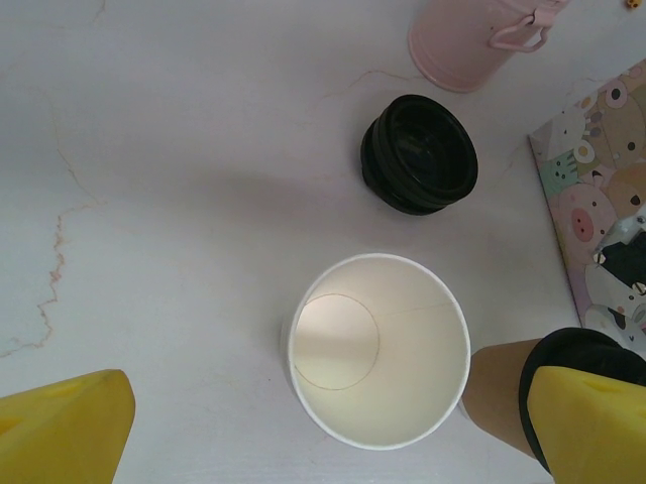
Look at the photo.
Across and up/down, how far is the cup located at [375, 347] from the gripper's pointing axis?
right: 1.3in, down: 4.3in
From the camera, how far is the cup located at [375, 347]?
~10.5in
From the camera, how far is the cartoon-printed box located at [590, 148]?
~12.4in
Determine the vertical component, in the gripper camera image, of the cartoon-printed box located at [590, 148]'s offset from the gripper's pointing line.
up: 0.1in
